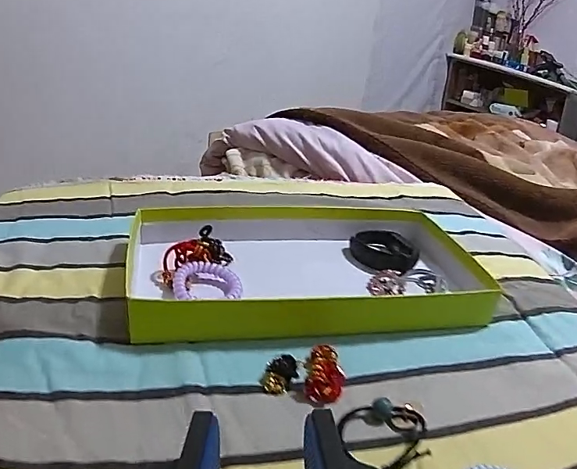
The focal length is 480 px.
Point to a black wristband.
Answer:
[382,249]

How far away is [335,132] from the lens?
0.85 m

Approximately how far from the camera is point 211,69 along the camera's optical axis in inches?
59.99

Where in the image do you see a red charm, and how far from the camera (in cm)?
(324, 384), 27.0 cm

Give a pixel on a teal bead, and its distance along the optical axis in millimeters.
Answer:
(382, 406), 260 millimeters

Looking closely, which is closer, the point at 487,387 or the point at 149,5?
the point at 487,387

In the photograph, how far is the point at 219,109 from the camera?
1608 mm

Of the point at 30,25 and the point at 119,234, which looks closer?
the point at 119,234

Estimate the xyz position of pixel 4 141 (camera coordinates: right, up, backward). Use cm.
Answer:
(-77.6, 28.2, -115.1)

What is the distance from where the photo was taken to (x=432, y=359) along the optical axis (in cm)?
31.5

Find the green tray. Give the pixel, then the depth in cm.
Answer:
(313, 322), 31.6 cm

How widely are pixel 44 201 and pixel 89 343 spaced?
0.901 ft

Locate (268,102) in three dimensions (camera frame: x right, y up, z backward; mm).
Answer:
(-70, 492, -1736)

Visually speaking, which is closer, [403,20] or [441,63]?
[403,20]

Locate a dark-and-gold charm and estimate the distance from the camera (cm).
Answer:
(281, 374), 27.7 cm

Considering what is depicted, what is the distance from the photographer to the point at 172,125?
4.962 ft

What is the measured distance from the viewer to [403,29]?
2.10 meters

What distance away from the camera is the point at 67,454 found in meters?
0.21

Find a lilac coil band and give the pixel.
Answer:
[208,275]

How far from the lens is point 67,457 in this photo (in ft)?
0.67

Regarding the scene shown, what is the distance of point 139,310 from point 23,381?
0.283 ft

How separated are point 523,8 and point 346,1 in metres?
1.36

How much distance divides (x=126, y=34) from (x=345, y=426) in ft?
4.40
